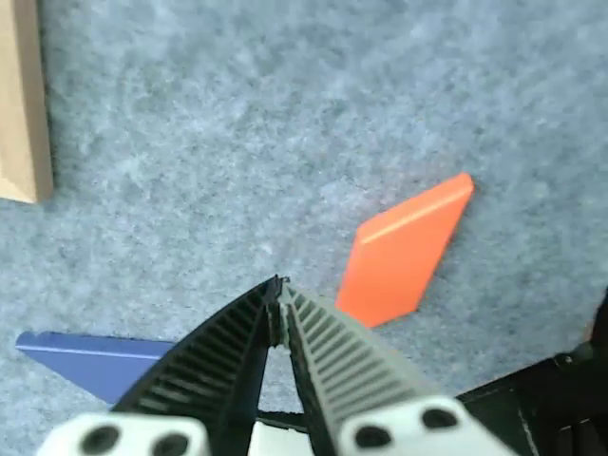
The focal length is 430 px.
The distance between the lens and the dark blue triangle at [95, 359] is 16.4 centimeters.
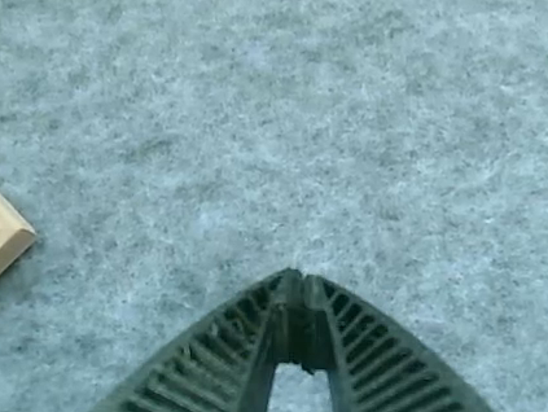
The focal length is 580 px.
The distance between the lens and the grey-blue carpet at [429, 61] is 17.1 centimeters.
